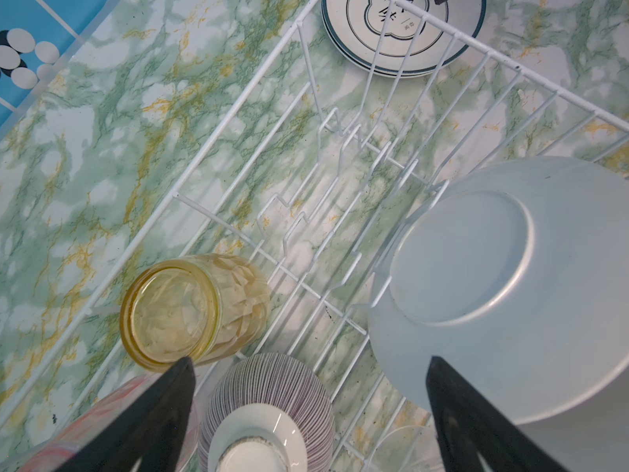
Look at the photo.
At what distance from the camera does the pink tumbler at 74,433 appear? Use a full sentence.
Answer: The z-distance from the camera to the pink tumbler at 74,433 is 0.164 meters.
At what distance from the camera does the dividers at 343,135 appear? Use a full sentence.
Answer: The z-distance from the camera to the dividers at 343,135 is 0.292 meters.
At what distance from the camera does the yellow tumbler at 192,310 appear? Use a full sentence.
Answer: The z-distance from the camera to the yellow tumbler at 192,310 is 0.163 meters.
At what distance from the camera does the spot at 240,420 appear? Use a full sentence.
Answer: The z-distance from the camera to the spot at 240,420 is 0.197 meters.
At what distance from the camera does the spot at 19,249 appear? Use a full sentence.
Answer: The z-distance from the camera to the spot at 19,249 is 0.285 meters.
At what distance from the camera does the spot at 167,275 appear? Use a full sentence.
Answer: The z-distance from the camera to the spot at 167,275 is 0.166 meters.
